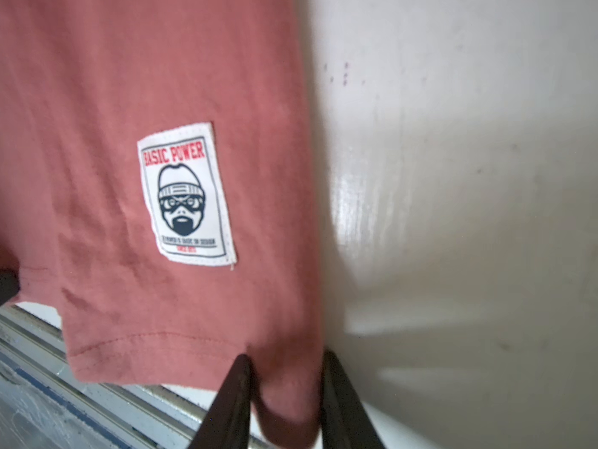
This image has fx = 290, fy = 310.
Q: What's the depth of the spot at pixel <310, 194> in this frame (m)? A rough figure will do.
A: 0.08 metres
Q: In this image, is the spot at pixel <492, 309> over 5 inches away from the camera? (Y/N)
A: N
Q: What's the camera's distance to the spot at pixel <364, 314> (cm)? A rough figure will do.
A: 9 centimetres
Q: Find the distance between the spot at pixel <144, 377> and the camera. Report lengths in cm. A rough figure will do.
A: 13 centimetres
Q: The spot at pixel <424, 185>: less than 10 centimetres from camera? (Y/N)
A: Y
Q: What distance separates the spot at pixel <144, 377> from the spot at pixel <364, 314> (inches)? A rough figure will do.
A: 4 inches
